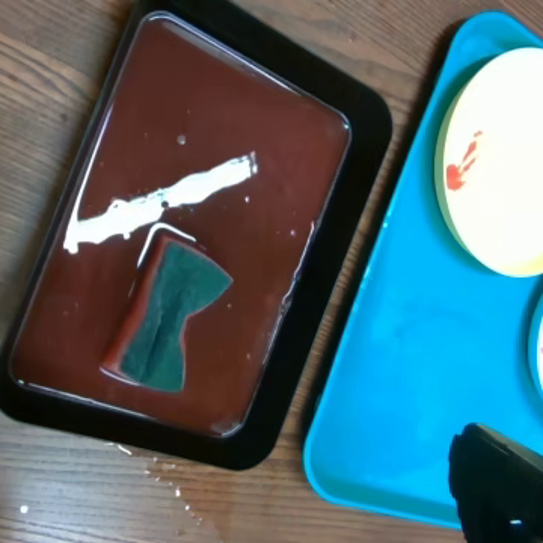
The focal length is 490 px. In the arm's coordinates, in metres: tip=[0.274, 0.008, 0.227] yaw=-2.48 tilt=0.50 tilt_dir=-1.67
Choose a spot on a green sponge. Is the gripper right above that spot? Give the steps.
Green sponge: pixel (186, 281)
Where the gripper would land: (87, 289)
Offset right in the image ≈ 0.063 m
Offset up in the image ≈ 0.004 m
Image right, in the arm's axes = (cos(yaw), sin(yaw)) = (cos(-2.48), sin(-2.48)) = (-0.789, -0.614)
Image up, in the arm's axes = (-sin(yaw), cos(yaw)) = (0.614, -0.789)
Move = offset right · image right + offset up · image up = 0.063 · (-0.789, -0.614) + 0.004 · (0.614, -0.789) = (-0.047, -0.042) m
New position = tip + move = (0.274, 0.008) + (-0.047, -0.042) = (0.227, -0.034) m
Length of the move = √((-0.047)² + (-0.042)²) = 0.063 m
Lined up (within 0.02 m)? 0.063 ≥ 0.02, so no
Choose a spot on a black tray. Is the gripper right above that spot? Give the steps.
Black tray: pixel (236, 451)
Where the gripper would land: (87, 289)
Offset right in the image ≈ 0.099 m
Offset up in the image ≈ -0.119 m
Image right, in the arm's axes = (cos(yaw), sin(yaw)) = (cos(-2.48), sin(-2.48)) = (-0.789, -0.614)
Image up, in the arm's axes = (-sin(yaw), cos(yaw)) = (0.614, -0.789)
Move = offset right · image right + offset up · image up = 0.099 · (-0.789, -0.614) + (-0.119) · (0.614, -0.789) = (-0.151, 0.033) m
New position = tip + move = (0.274, 0.008) + (-0.151, 0.033) = (0.123, 0.041) m
Length of the move = √((-0.151)² + 0.033²) = 0.155 m
Lined up (within 0.02 m)? 0.155 ≥ 0.02, so no
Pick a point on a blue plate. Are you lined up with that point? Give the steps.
Blue plate: pixel (430, 368)
Where the gripper would land: (87, 289)
Offset right in the image ≈ 0.286 m
Offset up in the image ≈ -0.081 m
Image right, in the arm's axes = (cos(yaw), sin(yaw)) = (cos(-2.48), sin(-2.48)) = (-0.789, -0.614)
Image up, in the arm's axes = (-sin(yaw), cos(yaw)) = (0.614, -0.789)
Move = offset right · image right + offset up · image up = 0.286 · (-0.789, -0.614) + (-0.081) · (0.614, -0.789) = (-0.275, -0.112) m
New position = tip + move = (0.274, 0.008) + (-0.275, -0.112) = (-0.001, -0.104) m
Length of the move = √((-0.275)² + (-0.112)²) = 0.297 m
Lined up (within 0.02 m)? 0.297 ≥ 0.02, so no
